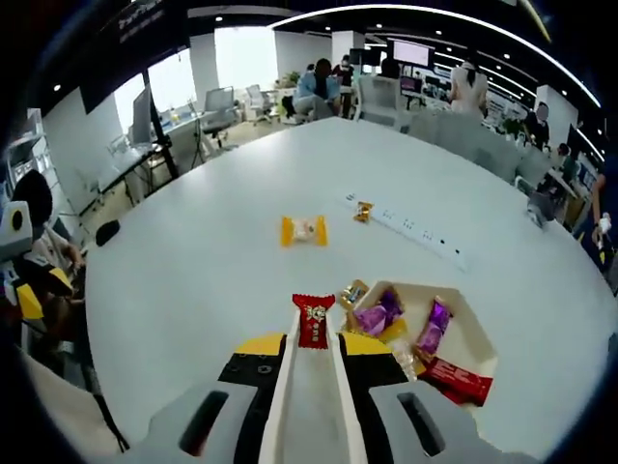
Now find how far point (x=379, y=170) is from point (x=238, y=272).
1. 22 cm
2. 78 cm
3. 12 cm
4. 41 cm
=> 4
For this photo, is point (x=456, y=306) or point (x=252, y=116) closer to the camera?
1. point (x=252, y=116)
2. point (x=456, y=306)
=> 2
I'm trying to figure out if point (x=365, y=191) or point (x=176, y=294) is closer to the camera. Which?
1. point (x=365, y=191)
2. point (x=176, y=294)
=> 2
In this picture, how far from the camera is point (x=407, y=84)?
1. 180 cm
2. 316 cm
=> 1
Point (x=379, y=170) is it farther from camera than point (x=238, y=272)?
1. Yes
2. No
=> 1
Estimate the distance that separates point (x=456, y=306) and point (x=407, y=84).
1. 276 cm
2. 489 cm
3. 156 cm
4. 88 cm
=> 1
